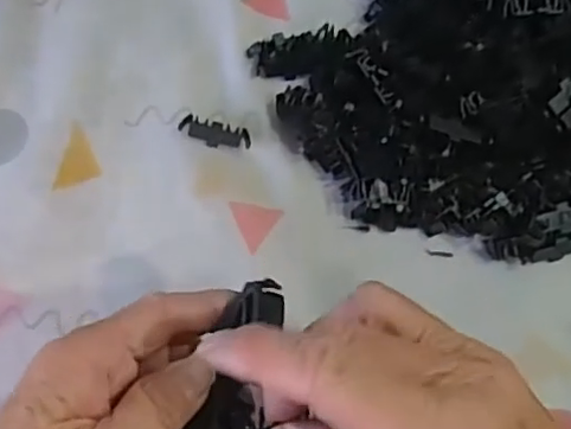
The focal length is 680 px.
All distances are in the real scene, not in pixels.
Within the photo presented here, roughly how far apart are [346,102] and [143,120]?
4.10 inches

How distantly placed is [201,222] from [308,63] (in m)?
0.103

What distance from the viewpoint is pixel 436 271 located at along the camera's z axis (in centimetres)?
33.9

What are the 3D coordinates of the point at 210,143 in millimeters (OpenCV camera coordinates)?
(-39, -35, 344)

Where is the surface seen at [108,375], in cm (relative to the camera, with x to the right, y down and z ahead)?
(-6.1, 5.5, 22.8)

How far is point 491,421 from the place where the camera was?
19.0 cm

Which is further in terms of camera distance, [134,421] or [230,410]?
[230,410]

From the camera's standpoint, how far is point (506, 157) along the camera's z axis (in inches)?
13.51

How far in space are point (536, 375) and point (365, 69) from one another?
0.540 feet

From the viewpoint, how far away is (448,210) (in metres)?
0.342

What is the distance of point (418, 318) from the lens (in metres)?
0.232

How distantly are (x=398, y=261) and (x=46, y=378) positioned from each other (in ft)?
0.601

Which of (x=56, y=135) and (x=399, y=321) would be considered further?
(x=56, y=135)

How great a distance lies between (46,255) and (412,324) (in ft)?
0.601

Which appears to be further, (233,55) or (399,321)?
(233,55)

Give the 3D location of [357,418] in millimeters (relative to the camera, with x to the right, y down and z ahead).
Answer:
(19, 56, 188)

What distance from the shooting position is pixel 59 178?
13.14 inches

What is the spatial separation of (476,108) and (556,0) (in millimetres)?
65

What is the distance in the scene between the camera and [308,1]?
0.382m

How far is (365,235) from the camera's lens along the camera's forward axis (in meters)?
0.340

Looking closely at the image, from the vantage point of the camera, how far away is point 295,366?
0.634ft

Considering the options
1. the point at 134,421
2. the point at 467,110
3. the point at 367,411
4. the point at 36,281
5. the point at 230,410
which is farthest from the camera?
the point at 467,110

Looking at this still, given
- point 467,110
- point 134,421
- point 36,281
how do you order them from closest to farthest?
point 134,421, point 36,281, point 467,110
